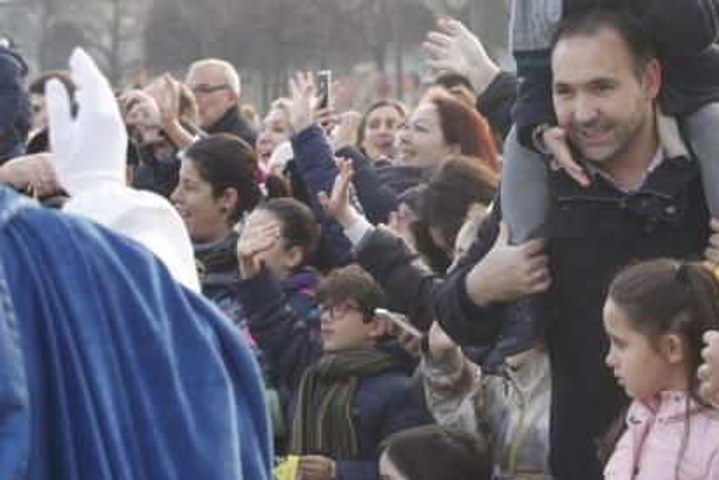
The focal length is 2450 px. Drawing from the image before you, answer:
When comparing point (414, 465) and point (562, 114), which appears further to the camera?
point (414, 465)

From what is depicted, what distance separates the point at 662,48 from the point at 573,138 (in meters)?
0.31

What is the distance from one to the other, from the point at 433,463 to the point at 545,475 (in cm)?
32

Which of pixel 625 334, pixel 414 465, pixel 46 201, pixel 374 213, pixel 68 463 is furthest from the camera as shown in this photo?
pixel 374 213

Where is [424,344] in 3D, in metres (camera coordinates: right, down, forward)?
(0.20, 0.32, 7.45)

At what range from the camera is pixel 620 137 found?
229 inches

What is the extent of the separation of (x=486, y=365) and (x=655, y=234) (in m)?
1.43

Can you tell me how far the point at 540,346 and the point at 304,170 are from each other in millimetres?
2347

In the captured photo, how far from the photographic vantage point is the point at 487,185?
8.25 m

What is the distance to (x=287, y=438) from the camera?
8.35m

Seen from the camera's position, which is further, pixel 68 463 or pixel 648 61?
pixel 648 61

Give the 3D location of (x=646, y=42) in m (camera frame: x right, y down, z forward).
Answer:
(0.69, -0.47, 5.85)

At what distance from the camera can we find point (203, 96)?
11.3 metres

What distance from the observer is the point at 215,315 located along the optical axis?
378cm

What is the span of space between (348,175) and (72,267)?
4250mm

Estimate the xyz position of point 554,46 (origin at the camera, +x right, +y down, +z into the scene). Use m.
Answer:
(0.47, -0.47, 5.97)

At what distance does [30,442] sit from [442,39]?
14.0 ft

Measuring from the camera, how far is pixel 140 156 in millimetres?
10520

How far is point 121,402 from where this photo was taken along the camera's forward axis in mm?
3580

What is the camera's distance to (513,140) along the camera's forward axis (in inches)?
237

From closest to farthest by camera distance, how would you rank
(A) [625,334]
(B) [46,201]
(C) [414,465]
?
(A) [625,334]
(C) [414,465]
(B) [46,201]

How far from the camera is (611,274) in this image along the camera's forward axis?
19.7 ft
